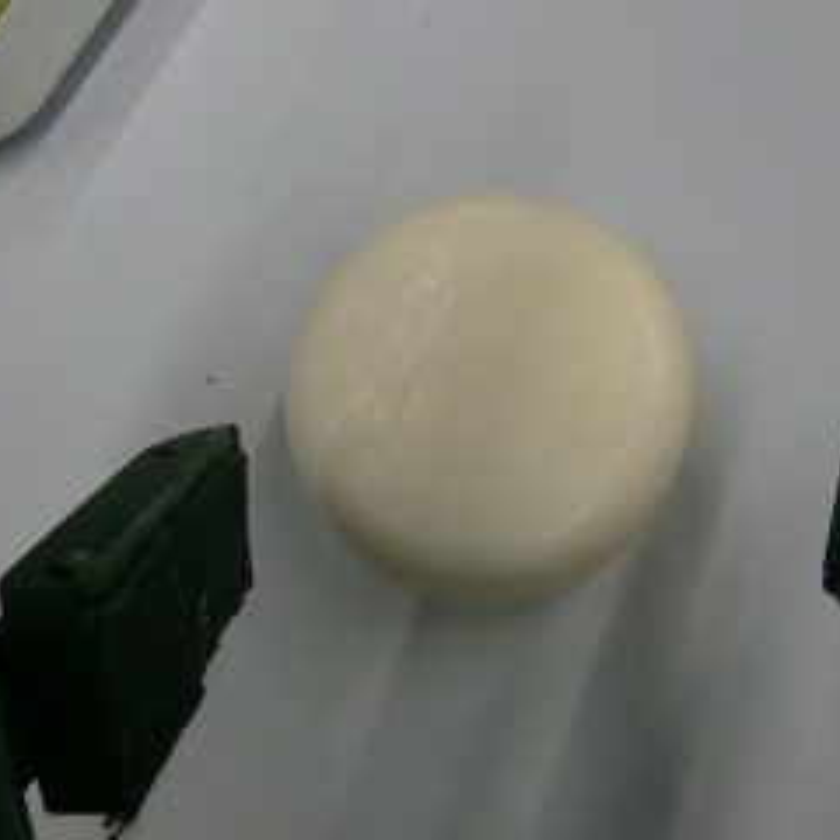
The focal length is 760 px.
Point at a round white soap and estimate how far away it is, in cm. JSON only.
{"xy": [491, 390], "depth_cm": 11.5}
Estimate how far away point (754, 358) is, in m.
0.151
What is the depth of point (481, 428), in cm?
11.4
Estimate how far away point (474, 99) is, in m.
0.173
